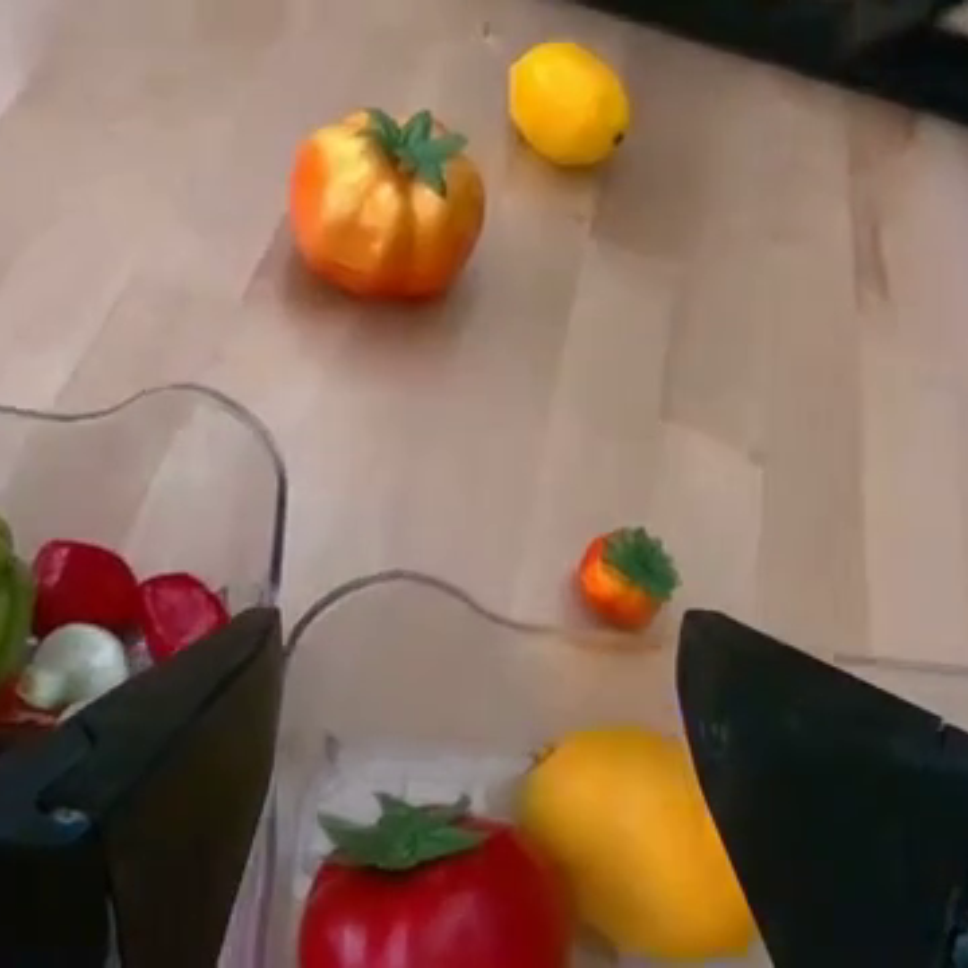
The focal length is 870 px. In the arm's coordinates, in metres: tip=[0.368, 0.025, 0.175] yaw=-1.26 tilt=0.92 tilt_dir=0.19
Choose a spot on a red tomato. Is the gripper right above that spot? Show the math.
Red tomato: pixel (410, 902)
Going straight down, the gripper lands at: (382, 835)
Offset right in the picture ≈ 0.006 m
Offset up in the picture ≈ -0.016 m
Picture right, in the arm's axes = (cos(yaw), sin(yaw)) = (cos(-1.26), sin(-1.26)) = (0.306, -0.952)
Picture up, in the arm's axes = (-sin(yaw), cos(yaw)) = (0.952, 0.306)
Move = offset right × picture right + offset up × picture up = 0.006 × (0.306, -0.952) + (-0.016) × (0.952, 0.306) = (-0.013, -0.011) m
Goal = tip + move = (0.368, 0.025) + (-0.013, -0.011) = (0.355, 0.014) m
Distance to move = √((-0.013)² + (-0.011)²) = 0.017 m
Lined up (within 0.02 m)? 0.017 < 0.02, so yes
